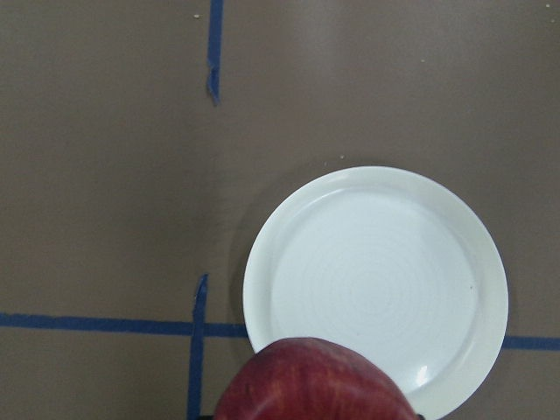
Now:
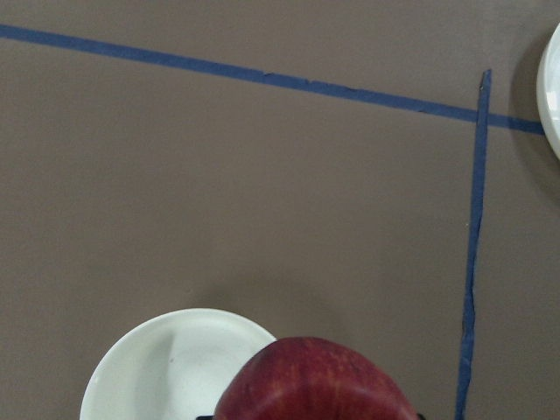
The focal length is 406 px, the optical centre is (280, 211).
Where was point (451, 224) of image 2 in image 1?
out of view
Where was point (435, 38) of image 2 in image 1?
[145, 250]
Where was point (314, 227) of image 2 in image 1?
out of view
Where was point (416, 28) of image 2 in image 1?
[125, 242]
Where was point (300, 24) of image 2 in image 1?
out of view
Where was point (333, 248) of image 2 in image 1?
out of view
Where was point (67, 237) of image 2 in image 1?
out of view
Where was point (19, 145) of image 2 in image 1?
out of view
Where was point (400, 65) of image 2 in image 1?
[109, 285]
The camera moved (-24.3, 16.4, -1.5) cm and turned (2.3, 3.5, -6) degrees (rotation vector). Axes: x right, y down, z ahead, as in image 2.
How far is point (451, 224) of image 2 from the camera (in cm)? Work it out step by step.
In image 1: out of view, so can't triangulate
Estimated depth ≈ 29.8 cm
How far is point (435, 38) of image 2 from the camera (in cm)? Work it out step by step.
In image 1: (145, 250)
Lens distortion: small
Corrected for the turn = (145, 250) rotated by (-2.3, -3.5, 6) degrees = (112, 252)
Parallax in x = 112 - 435 = -323 px
Pixels from centre = 112 - 280 = -168 px
Depth = (focal length × move right - pixels from centre × move ahead) / parallax = (406 × (-24.3) - (-168) × (-1.5)) / (-323) = (-9865.8 - 252) / (-323) = -10117.8 / (-323) = 31.3 cm
